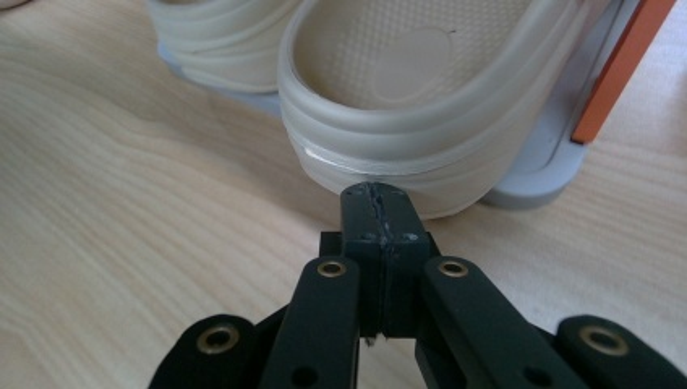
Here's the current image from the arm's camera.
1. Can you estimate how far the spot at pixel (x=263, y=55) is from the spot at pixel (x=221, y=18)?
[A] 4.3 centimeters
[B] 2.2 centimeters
B
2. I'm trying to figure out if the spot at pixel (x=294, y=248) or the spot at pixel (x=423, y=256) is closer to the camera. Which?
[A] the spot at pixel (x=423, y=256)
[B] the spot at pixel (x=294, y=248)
A
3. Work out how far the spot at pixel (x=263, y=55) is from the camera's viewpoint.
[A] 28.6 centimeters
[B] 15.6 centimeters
B
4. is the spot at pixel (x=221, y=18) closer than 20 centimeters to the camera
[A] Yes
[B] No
A
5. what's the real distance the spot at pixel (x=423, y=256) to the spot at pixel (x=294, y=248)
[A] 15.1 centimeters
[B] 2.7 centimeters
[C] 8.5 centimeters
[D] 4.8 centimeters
C
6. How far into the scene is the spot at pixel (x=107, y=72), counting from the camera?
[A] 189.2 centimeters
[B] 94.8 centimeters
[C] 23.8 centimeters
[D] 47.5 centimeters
C
